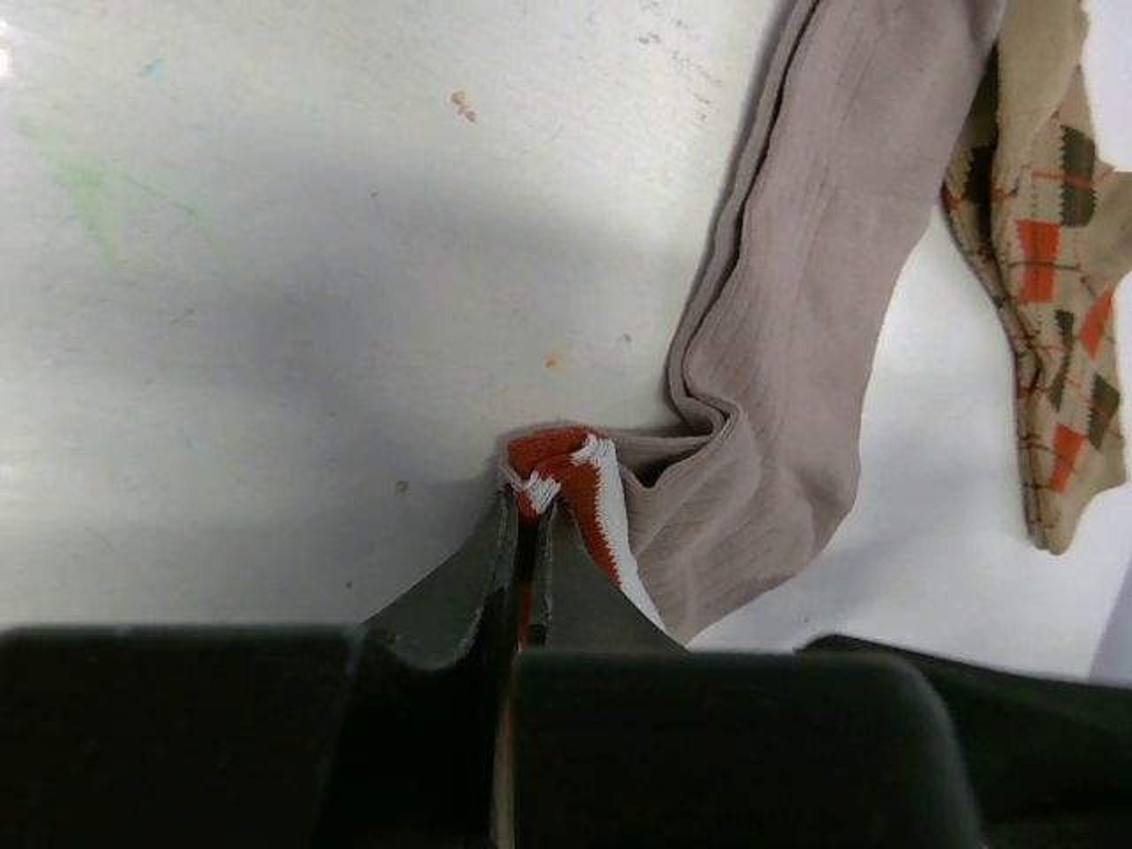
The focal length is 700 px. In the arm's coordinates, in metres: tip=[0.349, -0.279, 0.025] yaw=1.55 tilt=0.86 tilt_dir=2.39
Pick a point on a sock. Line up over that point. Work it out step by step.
Sock: at (1039, 211)
Where the gripper would land: (502, 492)
Offset right in the picture: about 0.224 m
Offset up in the picture: about 0.067 m
Picture right, in the arm's axes = (cos(yaw), sin(yaw)) = (cos(1.55), sin(1.55)) = (0.021, 1.000)
Picture up, in the arm's axes = (-sin(yaw), cos(yaw)) = (-1.000, 0.021)
Move = offset right * picture right + offset up * picture up = 0.224 * (0.021, 1.000) + 0.067 * (-1.000, 0.021) = (-0.062, 0.225) m
Goal = tip + move = (0.349, -0.279) + (-0.062, 0.225) = (0.287, -0.054) m
Length of the move = sqrt((-0.062)^2 + 0.225^2) = 0.233 m
Lined up before moving (within 0.02 m)? 0.233 >= 0.02, so no
